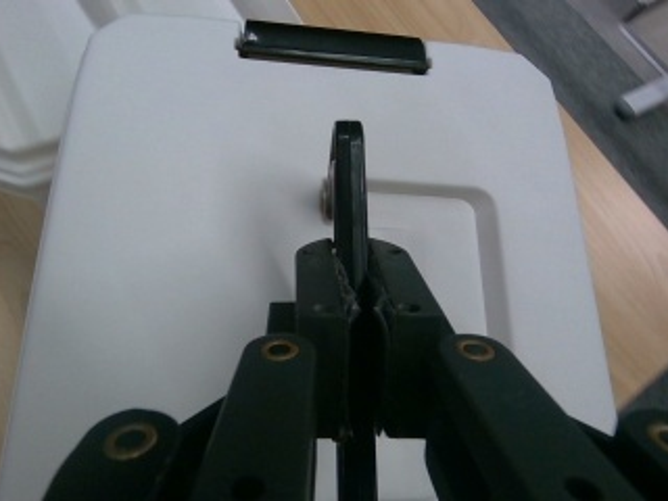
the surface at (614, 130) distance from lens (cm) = 134.1
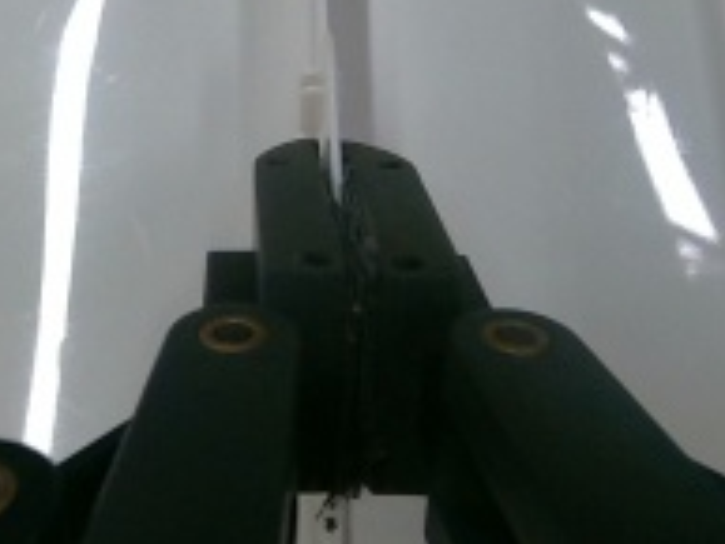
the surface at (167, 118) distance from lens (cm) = 19.3
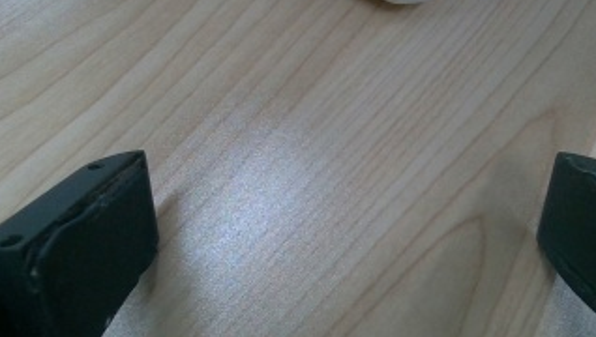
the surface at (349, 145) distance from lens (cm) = 10.9
